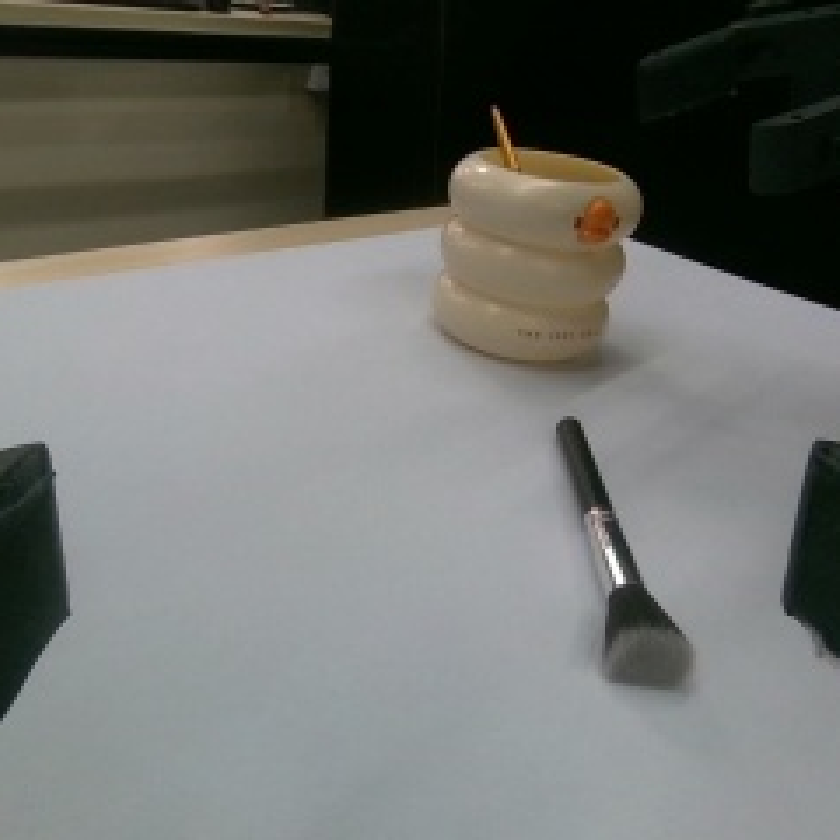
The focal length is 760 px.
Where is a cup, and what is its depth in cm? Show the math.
Position in the image: (544, 218)
Endpoints: (444, 242), (624, 268)
Size in pixels = sqrt((624 - 444)^2 + (268 - 242)^2) = 182 px
Real size: about 9.5 cm
Distance = focal length * real size / size in pixels = 760 * 9.5 / 182 = 39.7 cm
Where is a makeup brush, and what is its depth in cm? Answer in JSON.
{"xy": [649, 649], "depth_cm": 21.9}
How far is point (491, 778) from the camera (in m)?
0.192
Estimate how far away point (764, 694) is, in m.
0.226
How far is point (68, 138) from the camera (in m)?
1.490
